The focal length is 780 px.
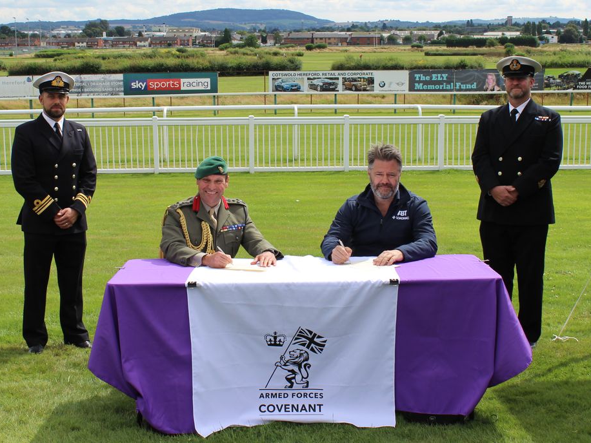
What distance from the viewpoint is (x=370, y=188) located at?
5.03 meters

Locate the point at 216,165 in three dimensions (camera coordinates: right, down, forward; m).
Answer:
(-0.49, -0.35, 4.88)

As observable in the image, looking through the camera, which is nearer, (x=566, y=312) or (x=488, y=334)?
(x=488, y=334)

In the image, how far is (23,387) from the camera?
16.2ft

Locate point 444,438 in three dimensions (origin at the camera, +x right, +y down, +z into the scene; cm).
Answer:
(78, 114, 413)

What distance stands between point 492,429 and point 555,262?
4.11 m

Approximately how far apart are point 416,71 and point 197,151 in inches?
858

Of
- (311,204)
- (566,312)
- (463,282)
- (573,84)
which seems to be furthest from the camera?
(573,84)

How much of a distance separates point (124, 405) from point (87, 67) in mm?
44110

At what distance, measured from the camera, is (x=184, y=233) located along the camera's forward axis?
4925 mm

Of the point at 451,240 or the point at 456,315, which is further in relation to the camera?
the point at 451,240

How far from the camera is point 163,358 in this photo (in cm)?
424

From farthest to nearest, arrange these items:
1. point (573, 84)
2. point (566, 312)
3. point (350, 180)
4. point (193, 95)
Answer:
point (573, 84) → point (193, 95) → point (350, 180) → point (566, 312)

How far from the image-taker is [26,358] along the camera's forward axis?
5.50 m

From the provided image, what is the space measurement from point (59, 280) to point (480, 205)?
10.4 ft

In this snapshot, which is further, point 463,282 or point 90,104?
point 90,104

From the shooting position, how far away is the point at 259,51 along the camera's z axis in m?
65.7

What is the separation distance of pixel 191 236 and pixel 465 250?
14.2 feet

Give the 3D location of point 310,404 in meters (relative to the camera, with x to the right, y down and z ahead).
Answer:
(0.08, 1.00, 4.30)

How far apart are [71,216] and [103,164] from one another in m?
10.1

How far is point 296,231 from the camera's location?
948cm

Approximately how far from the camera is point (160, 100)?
3271 cm

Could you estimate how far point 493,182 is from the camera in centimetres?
560
